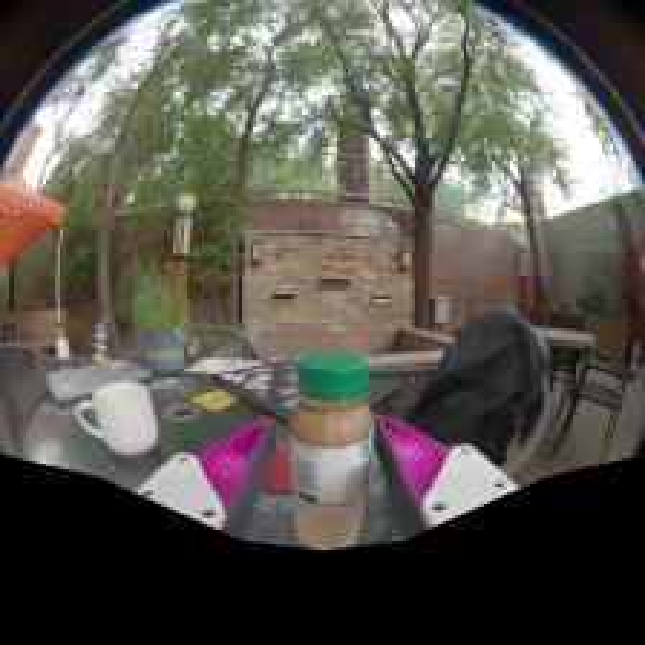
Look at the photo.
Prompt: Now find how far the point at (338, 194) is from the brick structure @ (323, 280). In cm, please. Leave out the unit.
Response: 139.7

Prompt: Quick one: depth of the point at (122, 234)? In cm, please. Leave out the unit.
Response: 267.3

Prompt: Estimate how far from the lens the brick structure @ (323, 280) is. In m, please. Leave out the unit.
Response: 3.534

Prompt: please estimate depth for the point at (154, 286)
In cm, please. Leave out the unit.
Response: 58.9

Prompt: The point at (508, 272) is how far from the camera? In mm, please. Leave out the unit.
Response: 4191

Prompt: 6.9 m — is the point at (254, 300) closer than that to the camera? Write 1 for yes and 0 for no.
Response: 1

